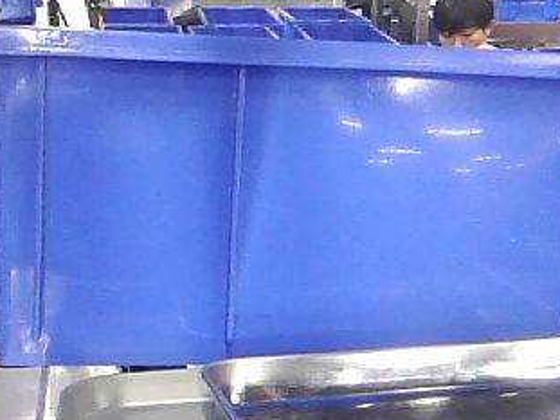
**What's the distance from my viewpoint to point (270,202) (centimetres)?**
46.0cm

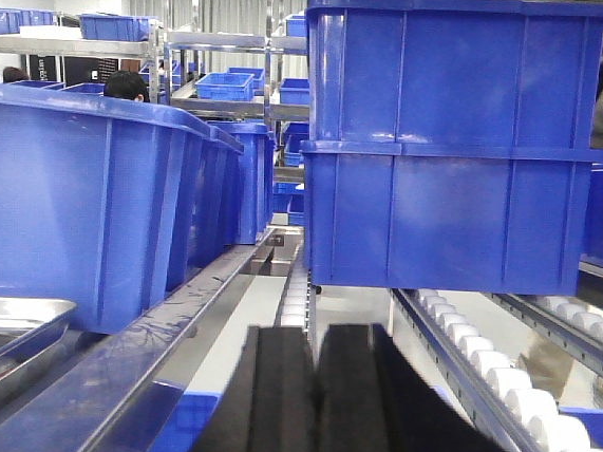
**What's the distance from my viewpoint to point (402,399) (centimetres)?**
8.3cm

